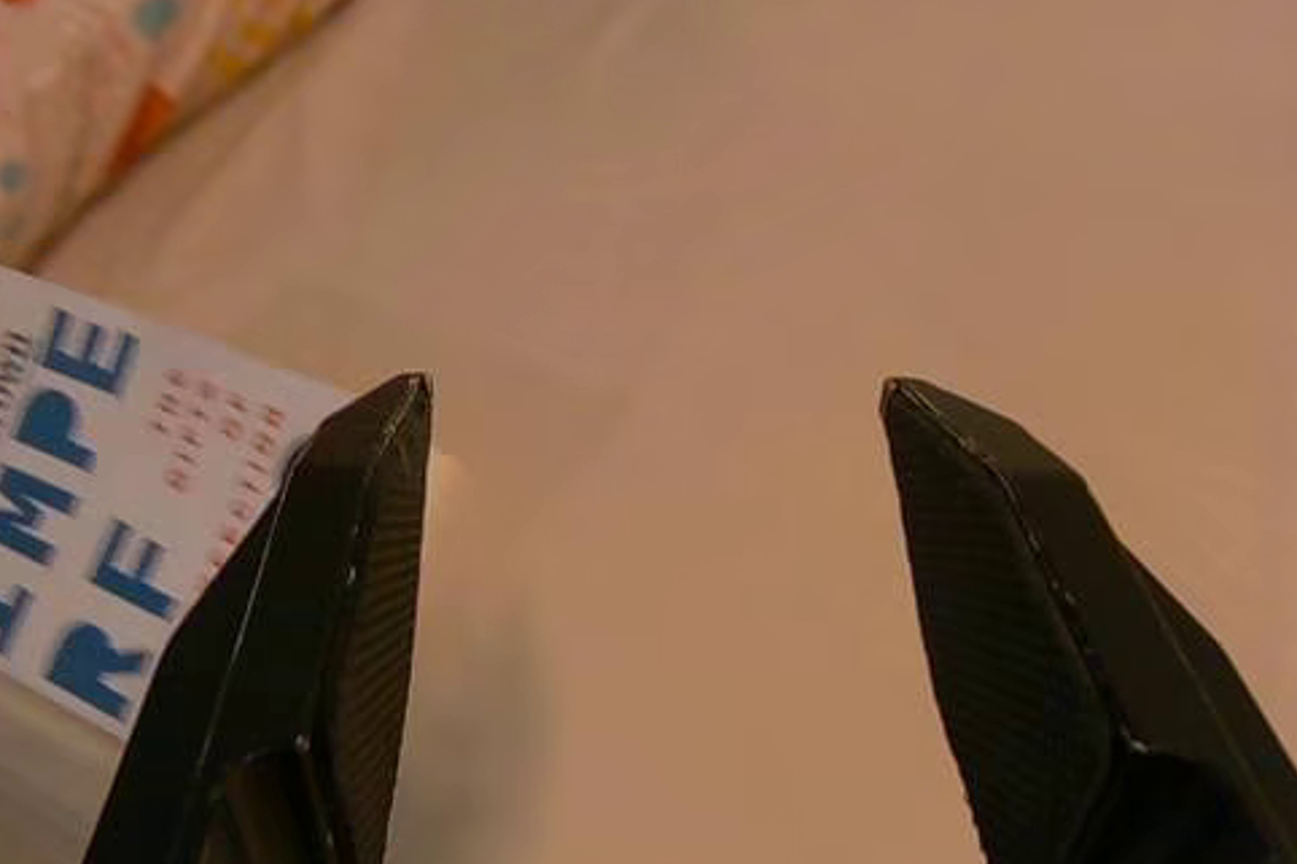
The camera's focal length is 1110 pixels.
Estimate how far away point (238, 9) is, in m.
0.61
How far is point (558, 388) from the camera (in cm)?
48.7
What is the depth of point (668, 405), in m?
0.48
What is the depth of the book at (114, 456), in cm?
40.9
